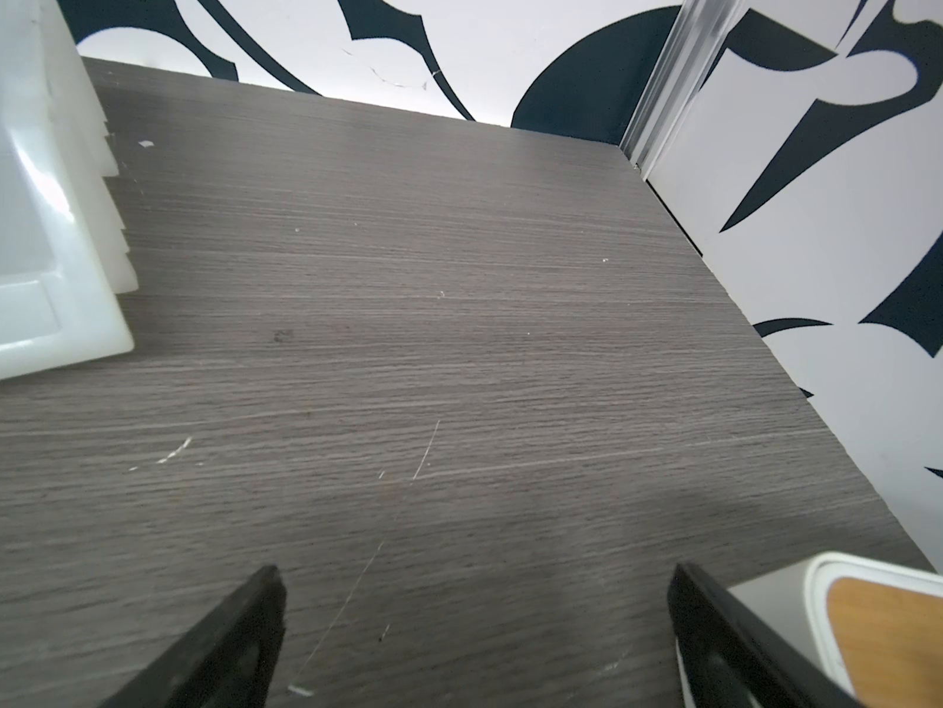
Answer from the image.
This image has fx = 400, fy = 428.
If you covered the right half of this photo with your hand, would most of the wooden lid @ [920, 626] still be visible?
Options: no | yes
no
Nudging the containers @ [32, 307] so it sits nearer the image's vertical centre line means moving it which way, left or right?
Options: right | left
right
